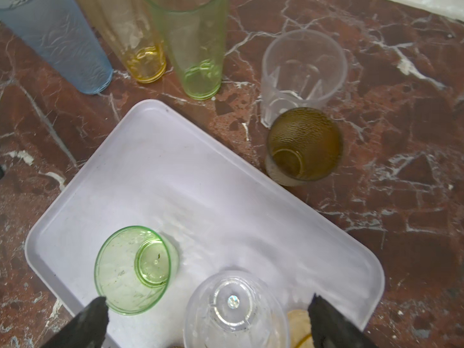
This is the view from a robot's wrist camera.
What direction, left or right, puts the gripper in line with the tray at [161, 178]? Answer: For the tray at [161, 178], it's left.
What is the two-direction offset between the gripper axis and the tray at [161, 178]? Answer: It's 2.6 in left and 1.7 in down.
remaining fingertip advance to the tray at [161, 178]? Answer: Approximately 8.3 in.
